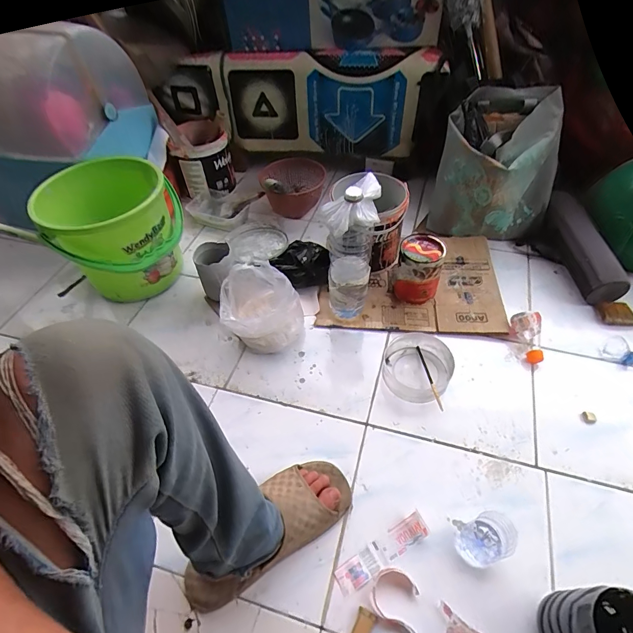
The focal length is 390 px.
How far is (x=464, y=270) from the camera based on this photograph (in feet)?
3.278

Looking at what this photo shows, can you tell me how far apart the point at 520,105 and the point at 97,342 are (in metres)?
1.177

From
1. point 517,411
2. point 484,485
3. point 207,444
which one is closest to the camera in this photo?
point 207,444

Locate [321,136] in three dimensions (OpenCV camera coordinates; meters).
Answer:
(0.017, -0.620, 1.329)

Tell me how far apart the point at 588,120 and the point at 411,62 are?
51.5 cm

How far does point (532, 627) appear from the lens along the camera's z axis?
1.689 ft

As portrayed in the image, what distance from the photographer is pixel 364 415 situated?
29.50 inches

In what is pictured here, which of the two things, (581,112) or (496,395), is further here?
(581,112)

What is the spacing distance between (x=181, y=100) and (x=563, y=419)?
1688mm

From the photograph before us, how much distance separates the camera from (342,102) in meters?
1.236

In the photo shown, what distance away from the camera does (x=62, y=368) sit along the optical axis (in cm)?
28.3

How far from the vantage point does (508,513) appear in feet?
1.974

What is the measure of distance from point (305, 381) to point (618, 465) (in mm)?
583

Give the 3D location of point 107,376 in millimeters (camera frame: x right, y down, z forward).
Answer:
(-158, 46, 294)

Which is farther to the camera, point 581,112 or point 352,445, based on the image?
point 581,112

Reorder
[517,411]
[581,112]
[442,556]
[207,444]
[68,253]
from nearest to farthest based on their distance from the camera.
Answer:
1. [207,444]
2. [442,556]
3. [517,411]
4. [68,253]
5. [581,112]

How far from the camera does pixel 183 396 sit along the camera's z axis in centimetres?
38.0

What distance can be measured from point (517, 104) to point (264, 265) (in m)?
0.823

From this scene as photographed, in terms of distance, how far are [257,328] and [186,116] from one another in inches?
46.44

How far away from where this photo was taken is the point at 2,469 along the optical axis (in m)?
0.268

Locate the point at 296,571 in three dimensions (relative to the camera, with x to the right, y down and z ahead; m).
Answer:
(-0.030, 0.376, 0.570)

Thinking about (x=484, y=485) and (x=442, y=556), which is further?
(x=484, y=485)

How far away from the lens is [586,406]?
29.44 inches
